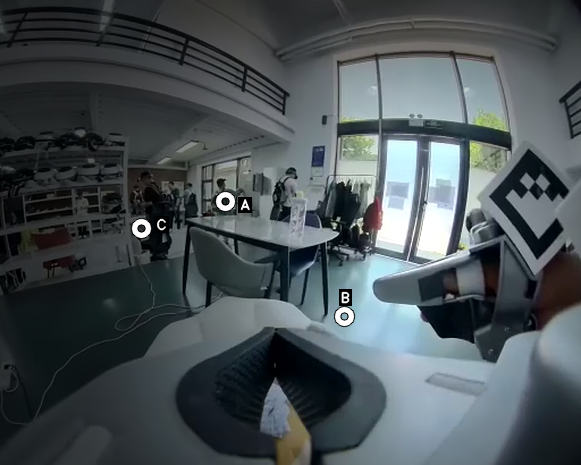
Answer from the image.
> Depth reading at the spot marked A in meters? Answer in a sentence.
The spot marked A lies at roughly 3.28 meters from the camera.
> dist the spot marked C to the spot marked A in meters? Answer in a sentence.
Between the spot marked C and the spot marked A, the distance is 1.66 meters.
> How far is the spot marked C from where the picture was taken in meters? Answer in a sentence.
Along the camera's viewing axis, the spot marked C is 2.31 meters out.
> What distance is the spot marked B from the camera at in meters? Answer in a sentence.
Along the camera's viewing axis, the spot marked B is 1.33 meters out.
